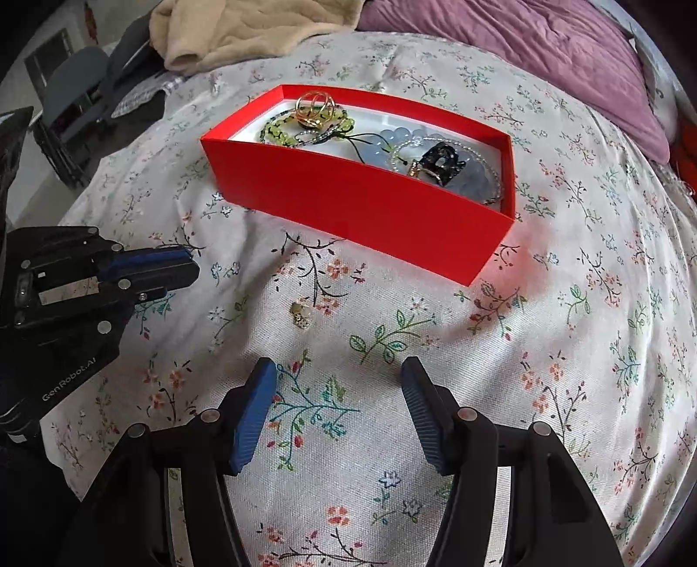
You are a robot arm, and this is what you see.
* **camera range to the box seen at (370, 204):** 12.4 centimeters
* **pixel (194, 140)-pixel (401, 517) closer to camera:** Pixel (401, 517)
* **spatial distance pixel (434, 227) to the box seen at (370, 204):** 3.2 centimeters
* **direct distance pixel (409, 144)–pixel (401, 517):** 19.6 centimeters
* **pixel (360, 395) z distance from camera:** 12.0 centimeters
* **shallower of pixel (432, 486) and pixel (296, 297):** Pixel (432, 486)
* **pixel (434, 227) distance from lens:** 11.7 centimeters
